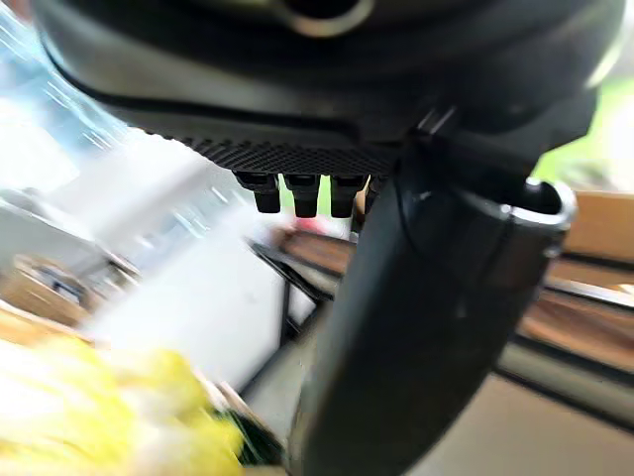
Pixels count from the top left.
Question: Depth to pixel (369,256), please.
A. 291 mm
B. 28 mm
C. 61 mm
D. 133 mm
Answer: C

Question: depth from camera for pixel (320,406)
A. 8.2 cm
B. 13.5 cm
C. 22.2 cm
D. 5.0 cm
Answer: A

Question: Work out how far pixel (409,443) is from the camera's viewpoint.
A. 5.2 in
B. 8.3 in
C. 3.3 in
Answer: C

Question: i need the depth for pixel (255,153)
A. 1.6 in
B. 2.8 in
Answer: B

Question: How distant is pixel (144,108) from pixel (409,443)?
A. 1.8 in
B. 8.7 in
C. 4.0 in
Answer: C

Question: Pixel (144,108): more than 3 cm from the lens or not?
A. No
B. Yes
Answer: B

